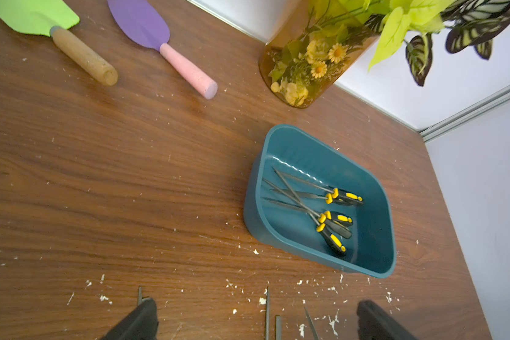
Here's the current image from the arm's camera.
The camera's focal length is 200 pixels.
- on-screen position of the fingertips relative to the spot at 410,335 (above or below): Above.
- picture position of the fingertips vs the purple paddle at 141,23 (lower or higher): Lower.
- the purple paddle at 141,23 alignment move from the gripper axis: Left: 6.7 inches, up: 6.2 inches.
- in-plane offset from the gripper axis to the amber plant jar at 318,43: Right: 4.0 inches, up: 5.2 inches.
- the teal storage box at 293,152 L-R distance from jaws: Right: 2.5 inches.
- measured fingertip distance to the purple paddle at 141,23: 15.5 inches.
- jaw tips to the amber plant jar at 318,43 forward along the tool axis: 12.7 inches.
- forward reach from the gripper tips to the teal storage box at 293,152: 10.2 inches.
